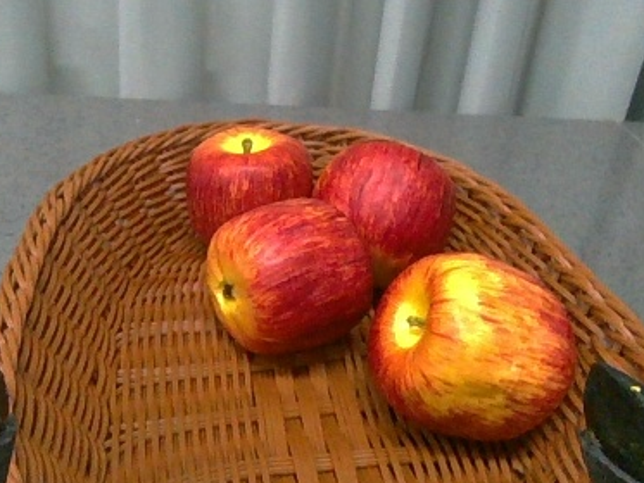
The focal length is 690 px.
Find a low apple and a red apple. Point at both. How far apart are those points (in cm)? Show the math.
Low apple: pixel (244, 168), depth ≈ 33.8 cm
Red apple: pixel (470, 338), depth ≈ 23.5 cm
Offset in the image plane ≈ 10.0 cm
Depth offset = 33.8 - 23.5 = 10.3 cm
Total distance = sqrt(offset in the image plane^2 + depth offset^2) = sqrt(10.0^2 + 10.3^2) = 14.4 cm
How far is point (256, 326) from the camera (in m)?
0.285
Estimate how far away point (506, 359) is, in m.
0.233
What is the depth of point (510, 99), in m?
0.650
